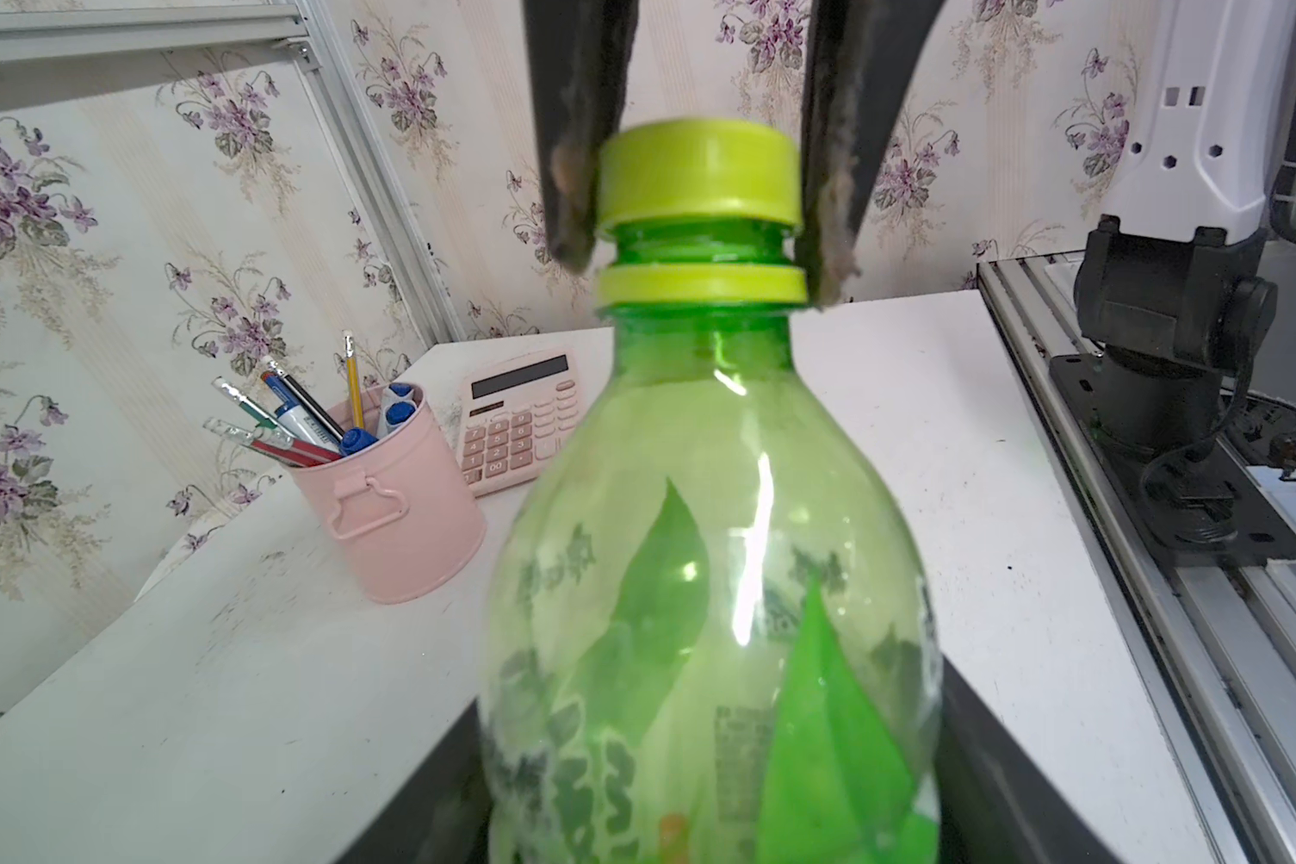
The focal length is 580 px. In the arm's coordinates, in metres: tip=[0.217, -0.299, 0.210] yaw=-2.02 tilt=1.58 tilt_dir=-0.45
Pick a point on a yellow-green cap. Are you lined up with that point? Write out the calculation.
Yellow-green cap: pixel (699, 177)
Going straight down, the gripper lands at: (728, 674)
Offset right in the picture ~ 0.011 m, after correcting for the viewing angle (in raw pixels, the point is left of the landing spot)
Offset up in the picture ~ 0.010 m
Picture right, in the arm's axes = (cos(yaw), sin(yaw)) = (cos(-2.02), sin(-2.02)) = (-0.434, -0.901)
Picture up, in the arm's axes = (-sin(yaw), cos(yaw)) = (0.901, -0.434)
Move = offset right * picture right + offset up * picture up = 0.011 * (-0.434, -0.901) + 0.010 * (0.901, -0.434) = (0.004, -0.014) m
Target = tip + move = (0.217, -0.299) + (0.004, -0.014) = (0.221, -0.313) m
Length of the move = sqrt(0.004**2 + (-0.014)**2) = 0.015 m
Lined up (within 0.02 m)? 0.015 < 0.02, so yes
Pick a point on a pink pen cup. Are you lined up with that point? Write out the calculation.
Pink pen cup: pixel (393, 499)
Going straight down, the gripper lands at: (728, 674)
Offset right in the picture ~ -0.245 m
Offset up in the picture ~ 0.233 m
Picture right, in the arm's axes = (cos(yaw), sin(yaw)) = (cos(-2.02), sin(-2.02)) = (-0.434, -0.901)
Picture up, in the arm's axes = (-sin(yaw), cos(yaw)) = (0.901, -0.434)
Move = offset right * picture right + offset up * picture up = -0.245 * (-0.434, -0.901) + 0.233 * (0.901, -0.434) = (0.316, 0.120) m
Target = tip + move = (0.217, -0.299) + (0.316, 0.120) = (0.533, -0.179) m
Length of the move = sqrt(0.316**2 + 0.120**2) = 0.338 m
Lined up (within 0.02 m)? 0.338 >= 0.02, so no
